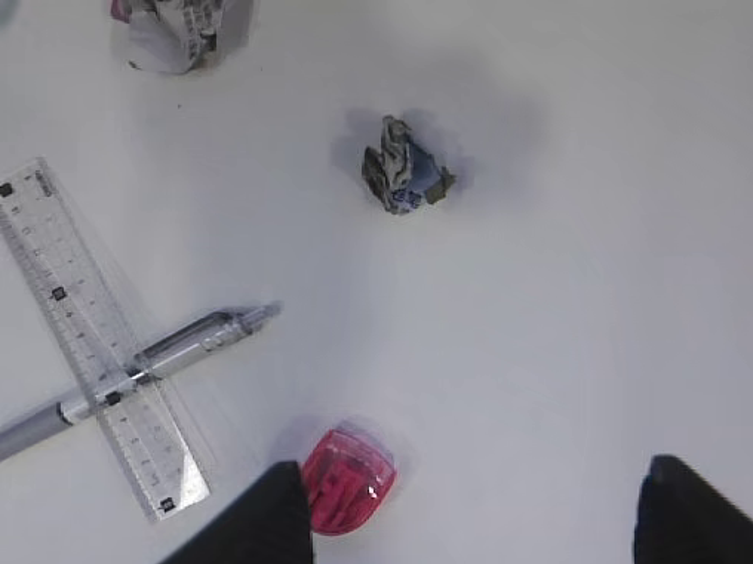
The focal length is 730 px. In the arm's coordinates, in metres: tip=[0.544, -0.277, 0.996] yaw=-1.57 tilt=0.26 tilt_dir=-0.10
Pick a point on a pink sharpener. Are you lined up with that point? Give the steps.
Pink sharpener: pixel (349, 480)
Where the gripper would land: (449, 308)
Offset right in the image ≈ -0.044 m
Offset up in the image ≈ -0.070 m
Image right, in the arm's axes = (cos(yaw), sin(yaw)) = (cos(-1.57), sin(-1.57)) = (0.001, -1.000)
Image up, in the arm's axes = (-sin(yaw), cos(yaw)) = (1.000, 0.001)
Move = offset right × image right + offset up × image up = -0.044 × (0.001, -1.000) + (-0.070) × (1.000, 0.001) = (-0.070, 0.044) m
New position = tip + move = (0.544, -0.277) + (-0.070, 0.044) = (0.474, -0.233) m
Distance to move = √((-0.070)² + 0.044²) = 0.083 m
Lined up (within 0.02 m)? 0.083 ≥ 0.02, so no
